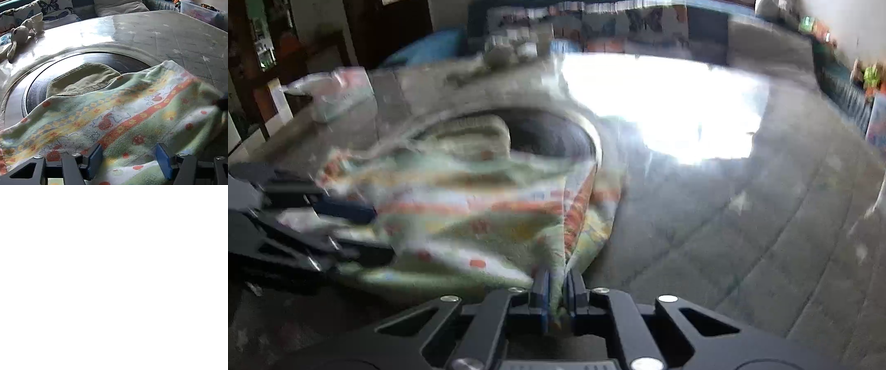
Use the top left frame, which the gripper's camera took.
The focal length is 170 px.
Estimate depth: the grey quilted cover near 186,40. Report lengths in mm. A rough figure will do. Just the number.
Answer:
426
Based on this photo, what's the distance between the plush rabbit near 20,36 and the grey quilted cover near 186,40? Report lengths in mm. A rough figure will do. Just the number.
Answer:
448
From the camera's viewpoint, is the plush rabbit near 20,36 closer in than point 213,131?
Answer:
No
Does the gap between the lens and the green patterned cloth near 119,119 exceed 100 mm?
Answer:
Yes
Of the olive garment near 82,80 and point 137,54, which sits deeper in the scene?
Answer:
point 137,54
